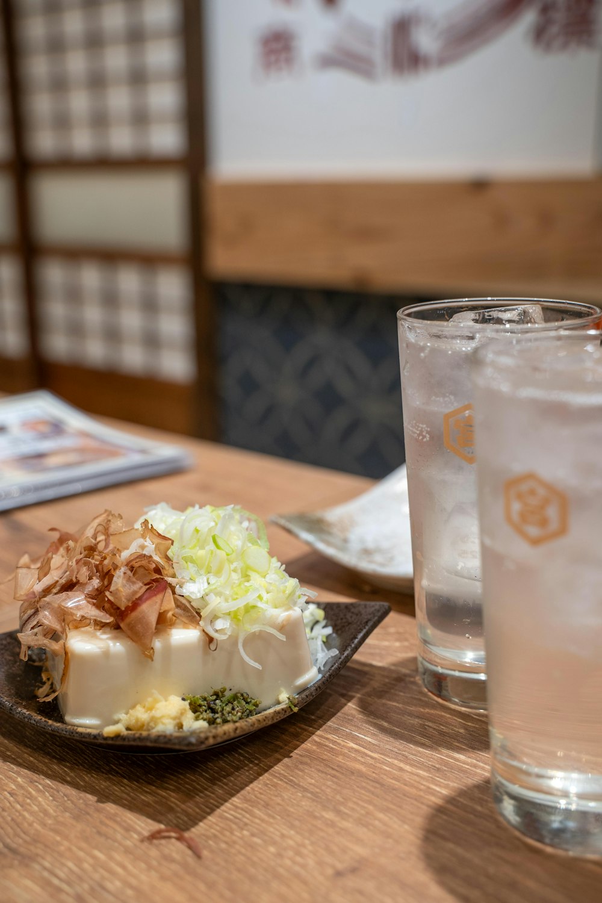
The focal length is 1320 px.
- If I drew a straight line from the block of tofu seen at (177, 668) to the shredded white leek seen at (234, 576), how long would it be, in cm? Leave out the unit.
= 3.9
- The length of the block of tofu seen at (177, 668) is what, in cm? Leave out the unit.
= 8.7
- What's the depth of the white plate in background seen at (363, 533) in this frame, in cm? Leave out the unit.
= 63.7
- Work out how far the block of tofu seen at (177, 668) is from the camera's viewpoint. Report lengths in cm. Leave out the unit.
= 44.9
